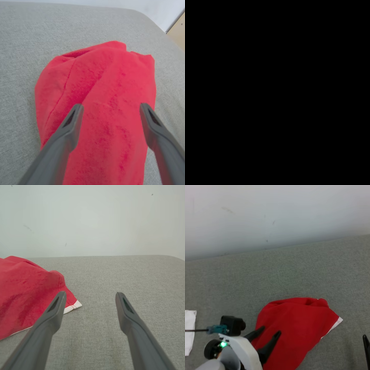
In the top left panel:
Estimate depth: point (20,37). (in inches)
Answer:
9.5 in
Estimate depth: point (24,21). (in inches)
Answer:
10.7 in
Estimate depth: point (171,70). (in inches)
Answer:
15.0 in
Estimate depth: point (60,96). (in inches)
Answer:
5.8 in
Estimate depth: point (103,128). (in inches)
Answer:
5.2 in
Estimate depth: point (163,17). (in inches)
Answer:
40.7 in
